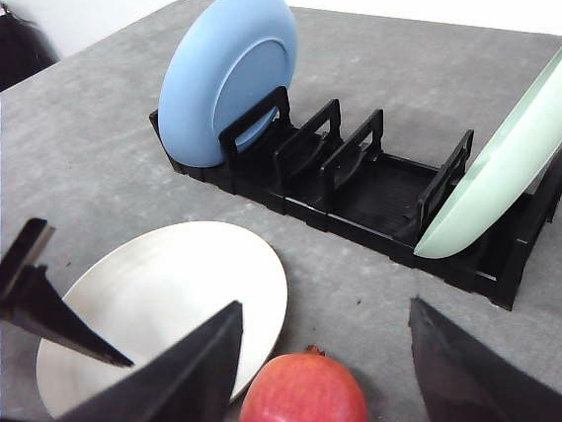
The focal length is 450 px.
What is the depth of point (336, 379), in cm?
26.1
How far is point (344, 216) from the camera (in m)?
0.434
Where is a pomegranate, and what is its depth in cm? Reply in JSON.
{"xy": [303, 400], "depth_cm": 24.7}
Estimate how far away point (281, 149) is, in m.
0.407
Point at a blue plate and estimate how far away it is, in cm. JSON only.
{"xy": [235, 54], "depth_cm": 39.2}
